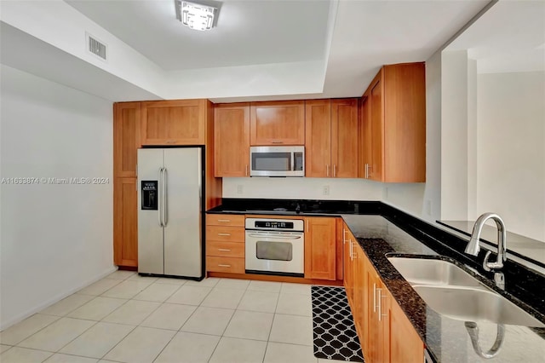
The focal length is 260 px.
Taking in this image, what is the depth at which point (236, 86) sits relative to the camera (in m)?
3.30

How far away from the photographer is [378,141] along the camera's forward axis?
8.12 feet

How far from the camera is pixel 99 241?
3.43 m

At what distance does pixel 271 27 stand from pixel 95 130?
2581mm

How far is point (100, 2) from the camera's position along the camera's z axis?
2016mm

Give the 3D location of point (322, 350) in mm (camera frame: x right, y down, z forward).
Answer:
(387, 1312, 2029)

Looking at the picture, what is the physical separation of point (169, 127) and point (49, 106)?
122 cm

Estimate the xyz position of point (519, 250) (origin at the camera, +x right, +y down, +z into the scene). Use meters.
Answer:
(1.33, 0.37, 1.41)

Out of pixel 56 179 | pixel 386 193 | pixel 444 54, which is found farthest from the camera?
pixel 386 193

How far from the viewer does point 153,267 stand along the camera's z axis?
11.3ft

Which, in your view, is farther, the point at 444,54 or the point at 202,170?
the point at 202,170

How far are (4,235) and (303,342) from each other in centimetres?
281

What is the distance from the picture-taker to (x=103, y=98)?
342 cm

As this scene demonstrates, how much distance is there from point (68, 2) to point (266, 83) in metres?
1.94

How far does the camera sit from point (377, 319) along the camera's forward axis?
1479mm

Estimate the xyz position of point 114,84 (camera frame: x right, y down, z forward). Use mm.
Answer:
(-1711, -1047, 2832)

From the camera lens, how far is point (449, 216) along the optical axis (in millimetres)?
1943

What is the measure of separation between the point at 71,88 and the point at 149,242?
204 centimetres

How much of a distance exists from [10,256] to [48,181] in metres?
0.78

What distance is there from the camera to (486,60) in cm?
204

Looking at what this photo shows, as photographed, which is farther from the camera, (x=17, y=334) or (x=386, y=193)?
(x=386, y=193)

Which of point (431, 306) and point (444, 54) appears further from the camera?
point (444, 54)

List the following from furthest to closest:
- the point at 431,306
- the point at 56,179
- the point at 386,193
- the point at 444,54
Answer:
1. the point at 386,193
2. the point at 56,179
3. the point at 444,54
4. the point at 431,306
